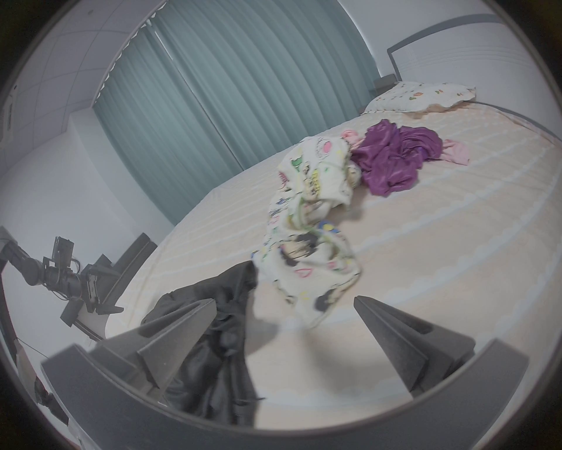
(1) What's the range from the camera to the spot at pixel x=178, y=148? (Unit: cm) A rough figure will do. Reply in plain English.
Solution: 148 centimetres.
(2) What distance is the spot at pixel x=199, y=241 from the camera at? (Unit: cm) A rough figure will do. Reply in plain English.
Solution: Close to 48 centimetres.
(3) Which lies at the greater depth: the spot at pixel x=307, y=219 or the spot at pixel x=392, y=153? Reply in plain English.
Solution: The spot at pixel x=392, y=153.
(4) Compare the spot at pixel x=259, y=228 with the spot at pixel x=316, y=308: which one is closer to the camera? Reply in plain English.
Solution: Going with the spot at pixel x=316, y=308.
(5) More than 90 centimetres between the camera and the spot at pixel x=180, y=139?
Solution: Yes
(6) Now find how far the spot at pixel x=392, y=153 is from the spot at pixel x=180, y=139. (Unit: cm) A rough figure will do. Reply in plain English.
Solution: Roughly 200 centimetres.
